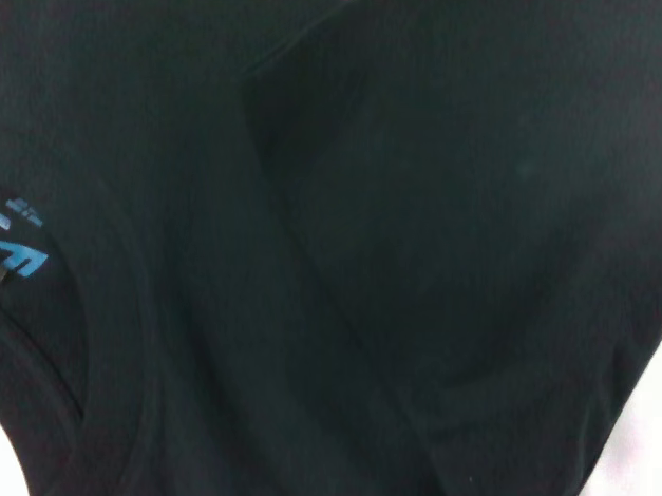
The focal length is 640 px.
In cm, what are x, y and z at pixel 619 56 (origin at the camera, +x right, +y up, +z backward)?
(10.4, 6.9, -23.1)

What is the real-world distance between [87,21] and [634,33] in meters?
0.21

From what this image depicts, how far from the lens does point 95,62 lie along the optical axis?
10.35 inches

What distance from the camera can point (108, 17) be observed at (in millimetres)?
262

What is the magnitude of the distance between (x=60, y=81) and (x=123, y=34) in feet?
0.11

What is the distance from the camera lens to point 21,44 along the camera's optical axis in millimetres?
268

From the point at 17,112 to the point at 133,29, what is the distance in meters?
0.06

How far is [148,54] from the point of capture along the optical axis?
0.26m

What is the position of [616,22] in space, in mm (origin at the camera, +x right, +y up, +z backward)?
(102, 80, -229)

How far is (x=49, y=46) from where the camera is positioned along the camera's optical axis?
267 mm

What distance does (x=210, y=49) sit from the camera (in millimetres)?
258

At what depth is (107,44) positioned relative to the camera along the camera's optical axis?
26.3cm

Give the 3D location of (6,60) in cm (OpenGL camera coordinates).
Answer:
(-13.4, 7.8, -26.9)

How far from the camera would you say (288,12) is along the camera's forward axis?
0.26 metres

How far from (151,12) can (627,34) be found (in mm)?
181

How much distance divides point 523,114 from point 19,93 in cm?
20.2

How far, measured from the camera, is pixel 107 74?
0.26 meters
